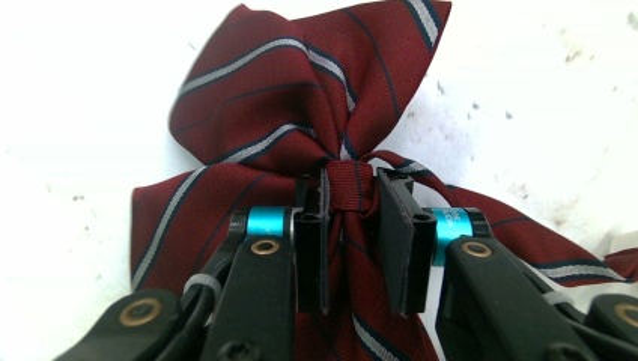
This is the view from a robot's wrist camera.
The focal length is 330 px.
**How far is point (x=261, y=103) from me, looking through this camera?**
About 9.8 cm

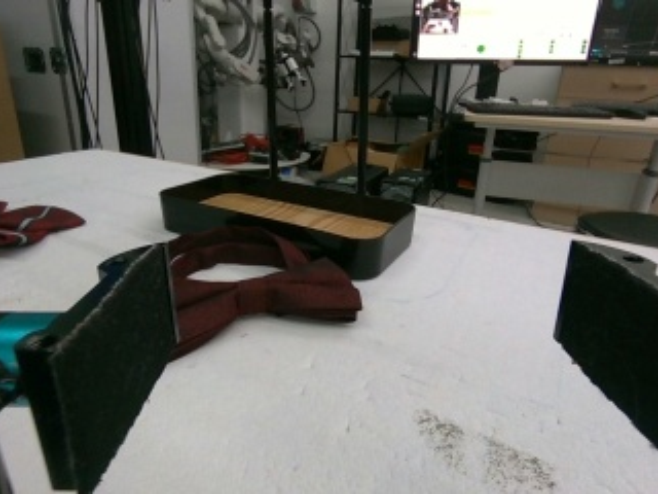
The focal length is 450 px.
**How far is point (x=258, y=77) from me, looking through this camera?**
About 279.9 cm

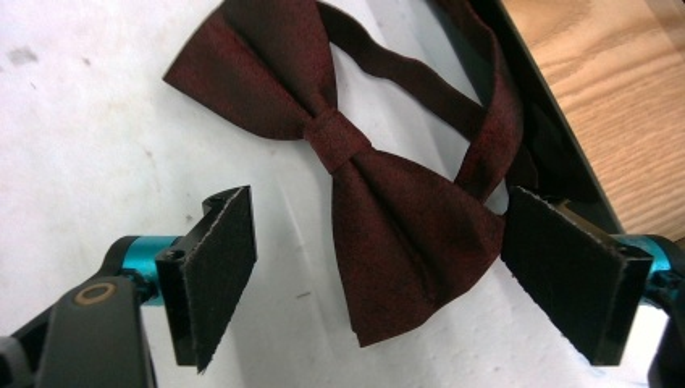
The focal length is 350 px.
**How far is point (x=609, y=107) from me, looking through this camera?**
About 13.0 cm

